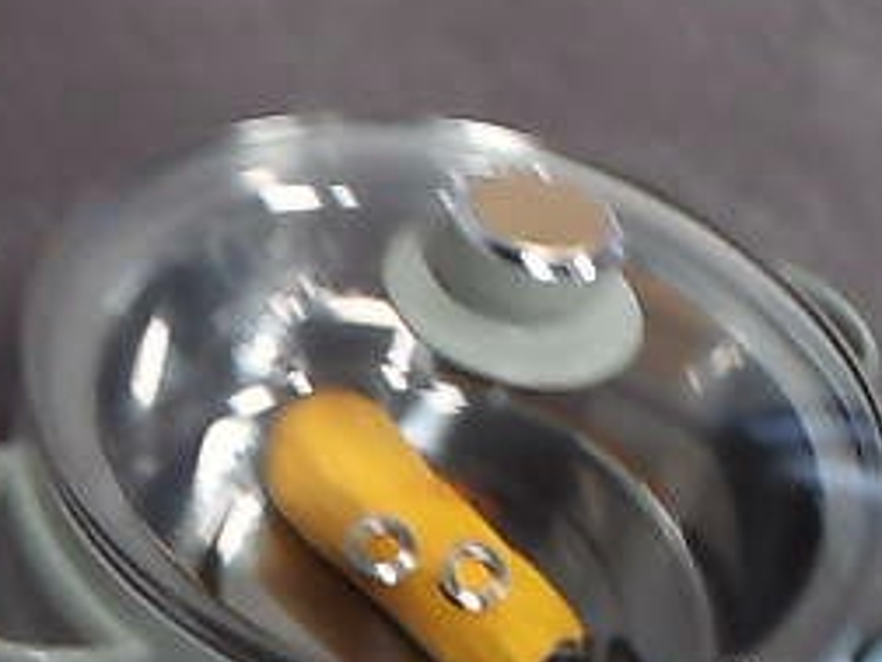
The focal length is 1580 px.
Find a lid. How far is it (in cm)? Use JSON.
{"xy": [586, 355], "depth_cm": 40.3}
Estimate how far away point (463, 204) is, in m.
0.41
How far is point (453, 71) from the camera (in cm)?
82.3
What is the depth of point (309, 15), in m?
0.82
